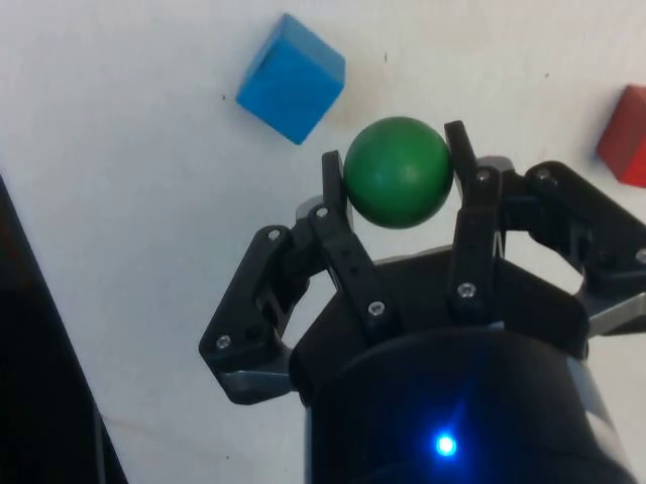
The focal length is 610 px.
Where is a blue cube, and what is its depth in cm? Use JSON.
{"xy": [295, 78], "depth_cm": 36.6}
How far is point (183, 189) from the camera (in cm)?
47.3
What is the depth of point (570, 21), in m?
0.391
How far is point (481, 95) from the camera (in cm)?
42.0
